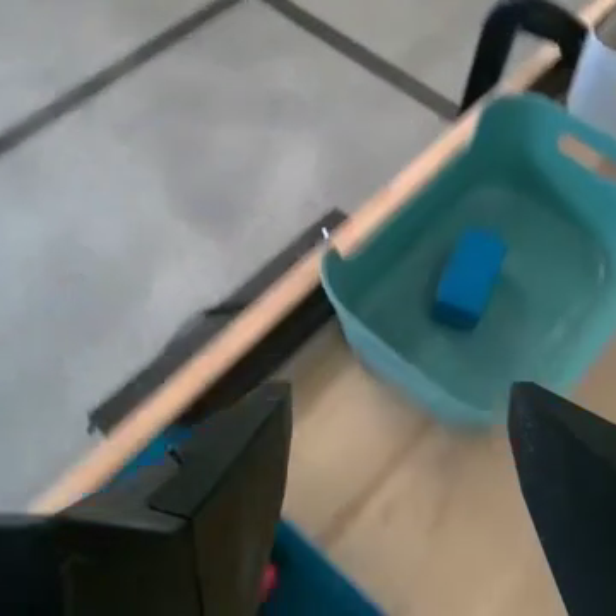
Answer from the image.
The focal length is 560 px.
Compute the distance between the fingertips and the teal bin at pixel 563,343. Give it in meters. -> 0.279
